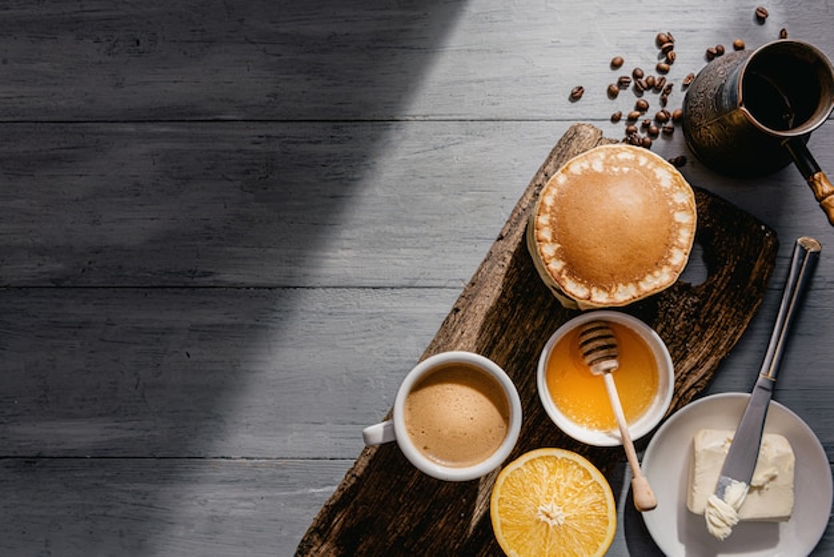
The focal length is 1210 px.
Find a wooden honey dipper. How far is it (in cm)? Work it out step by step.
Position in the image: (604, 367)
Edge pixels: (590, 321), (648, 509)
Span in pixels = √((648 − 590)² + (509 − 321)²) = 197 px
Physical span ≈ 14.0 cm
Depth = focal length × physical span / span in pixels = 1210 × 14.0 / 197 = 86.0 cm
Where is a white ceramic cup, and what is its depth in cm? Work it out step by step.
Position in the image: (407, 441)
Edge pixels: (365, 443), (518, 397)
Span in pixels = √((518 − 365)² + (443 − 397)²) = 160 px
Physical span ≈ 11.1 cm
Depth = focal length × physical span / span in pixels = 1210 × 11.1 / 160 = 83.9 cm
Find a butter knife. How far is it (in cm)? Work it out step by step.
Position in the image: (766, 379)
Edge pixels: (726, 501), (809, 237)
Span in pixels = √((809 − 726)² + (501 − 237)²) = 277 px
Physical span ≈ 20.3 cm
Depth = focal length × physical span / span in pixels = 1210 × 20.3 / 277 = 88.7 cm
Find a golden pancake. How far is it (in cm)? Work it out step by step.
Position in the image: (612, 227)
Edge pixels: (545, 280), (681, 175)
Span in pixels = √((681 − 545)² + (280 − 175)²) = 172 px
Physical span ≈ 12.1 cm
Depth = focal length × physical span / span in pixels = 1210 × 12.1 / 172 = 85.1 cm
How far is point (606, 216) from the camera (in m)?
0.847
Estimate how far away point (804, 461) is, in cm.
89.7
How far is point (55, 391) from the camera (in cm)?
95.1
